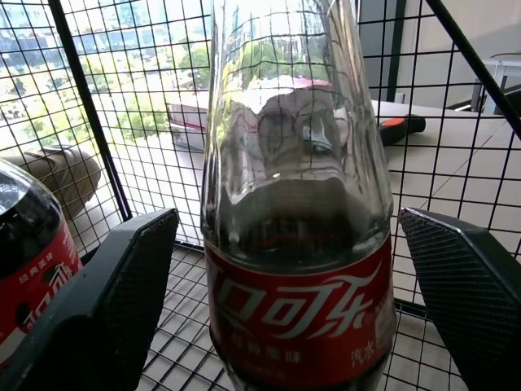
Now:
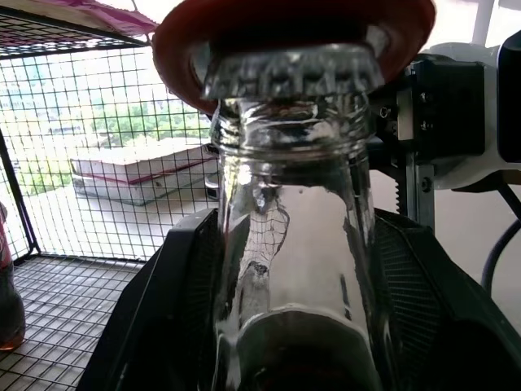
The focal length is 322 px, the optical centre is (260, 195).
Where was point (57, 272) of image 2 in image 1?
hidden
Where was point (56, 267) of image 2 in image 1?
hidden
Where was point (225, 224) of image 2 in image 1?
moved
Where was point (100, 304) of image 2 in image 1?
hidden
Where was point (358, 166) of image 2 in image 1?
moved
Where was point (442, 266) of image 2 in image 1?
on the gripper
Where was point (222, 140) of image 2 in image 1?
moved
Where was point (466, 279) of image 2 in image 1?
on the gripper
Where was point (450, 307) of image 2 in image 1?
on the gripper
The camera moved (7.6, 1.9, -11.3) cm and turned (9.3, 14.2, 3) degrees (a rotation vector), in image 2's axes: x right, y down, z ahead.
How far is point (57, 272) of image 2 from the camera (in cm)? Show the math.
Same point in image 1: hidden, so can't triangulate
Depth ≈ 40.2 cm
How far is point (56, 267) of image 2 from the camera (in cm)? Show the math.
Same point in image 1: hidden, so can't triangulate
Depth ≈ 41.5 cm
